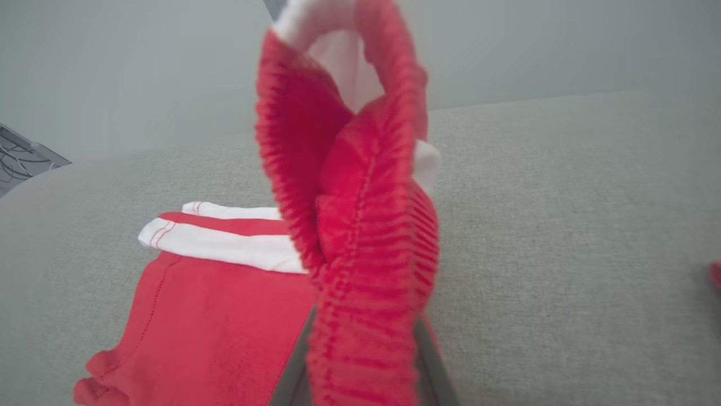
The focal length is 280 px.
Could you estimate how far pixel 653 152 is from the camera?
141mm

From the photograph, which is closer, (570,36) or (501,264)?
(501,264)

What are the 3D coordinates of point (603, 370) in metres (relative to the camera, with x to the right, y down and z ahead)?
(0.093, 0.056, 0.102)

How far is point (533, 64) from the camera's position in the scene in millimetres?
390

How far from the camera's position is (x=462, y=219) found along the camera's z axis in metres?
0.153

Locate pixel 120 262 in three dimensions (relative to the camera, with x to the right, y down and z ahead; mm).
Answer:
(-200, 31, 226)

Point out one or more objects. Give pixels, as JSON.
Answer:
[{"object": "bunched waistband", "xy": [348, 226]}]

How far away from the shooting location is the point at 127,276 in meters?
0.214

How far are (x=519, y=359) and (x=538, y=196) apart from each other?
0.275 feet

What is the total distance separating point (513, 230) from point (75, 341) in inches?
12.23

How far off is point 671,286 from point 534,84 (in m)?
0.411

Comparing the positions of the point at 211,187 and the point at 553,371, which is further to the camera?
the point at 211,187

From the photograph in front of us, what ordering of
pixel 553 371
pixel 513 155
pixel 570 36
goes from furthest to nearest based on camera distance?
pixel 570 36, pixel 513 155, pixel 553 371

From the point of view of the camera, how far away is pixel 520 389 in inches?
4.22

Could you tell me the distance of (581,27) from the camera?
33.5 centimetres

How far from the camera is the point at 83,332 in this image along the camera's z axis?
0.658 feet

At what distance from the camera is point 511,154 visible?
0.550 feet

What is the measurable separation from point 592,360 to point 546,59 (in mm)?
430
